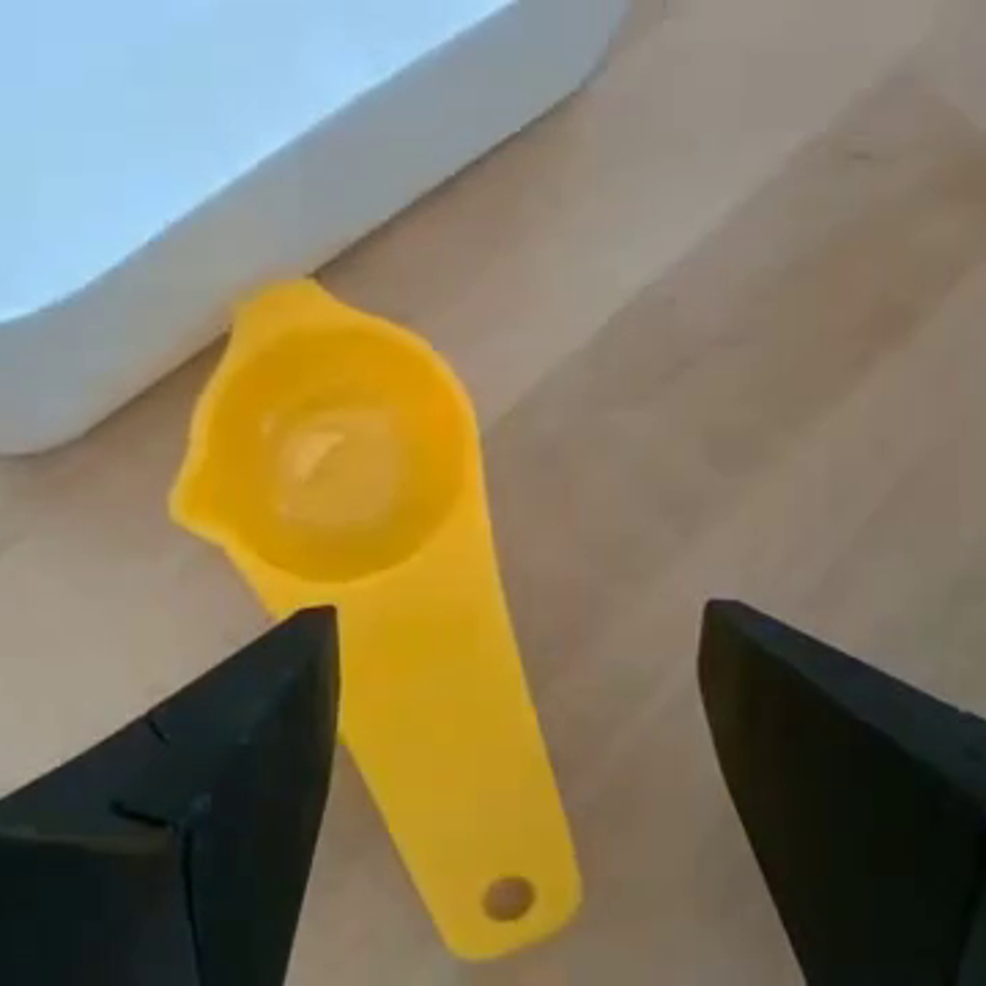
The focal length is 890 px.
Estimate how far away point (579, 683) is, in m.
0.186
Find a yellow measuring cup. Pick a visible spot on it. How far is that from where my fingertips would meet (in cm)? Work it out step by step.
Where the fingertips would meet: pixel (522, 655), depth ≈ 11.0 cm
Yellow measuring cup: pixel (332, 488), depth ≈ 17.6 cm
Ahead = object depth − fingertip depth = 17.6 − 11.0 = 6.6 cm
Right of the fingertips ≈ -3.1 cm
Down from the fingertips ≈ -2.1 cm
Distance = √(ahead² + right² + down²) = √(6.6² + (-3.1)² + (-2.1)²) = 7.6 cm
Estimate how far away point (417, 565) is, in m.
0.164
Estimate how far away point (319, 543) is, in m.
0.173
